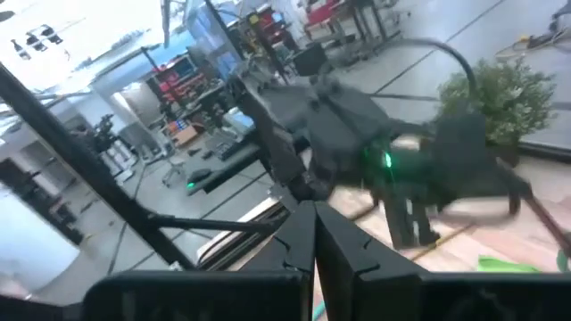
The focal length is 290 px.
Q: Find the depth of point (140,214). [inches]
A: 25.6
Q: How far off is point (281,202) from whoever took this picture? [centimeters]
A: 85.1
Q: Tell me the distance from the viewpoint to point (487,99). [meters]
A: 0.487
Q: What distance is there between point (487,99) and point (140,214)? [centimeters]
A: 72.4
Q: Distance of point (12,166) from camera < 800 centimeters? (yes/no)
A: Yes.
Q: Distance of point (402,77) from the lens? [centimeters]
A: 351.3
